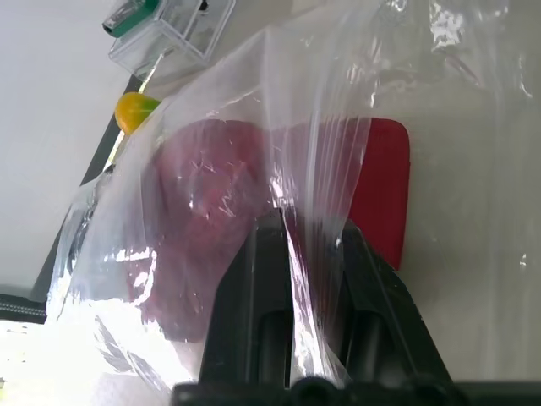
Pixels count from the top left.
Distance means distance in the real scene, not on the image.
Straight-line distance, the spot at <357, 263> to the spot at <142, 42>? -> Roughly 51.9 cm
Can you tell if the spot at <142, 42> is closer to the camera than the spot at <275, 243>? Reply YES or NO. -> NO
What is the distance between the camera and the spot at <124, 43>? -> Roughly 50.3 cm
